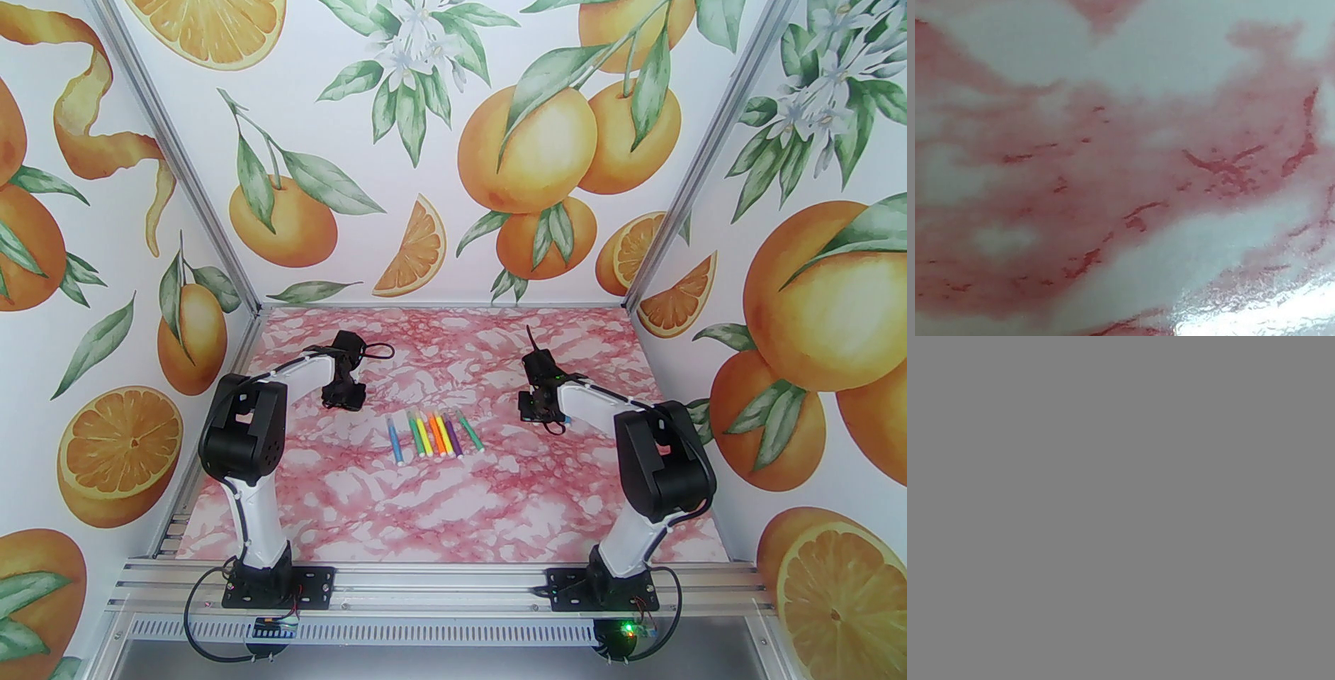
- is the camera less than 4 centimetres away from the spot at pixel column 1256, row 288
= No.
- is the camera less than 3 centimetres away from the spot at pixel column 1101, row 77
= No.
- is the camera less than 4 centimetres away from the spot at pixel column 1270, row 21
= No.
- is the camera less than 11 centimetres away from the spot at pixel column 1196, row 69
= Yes.
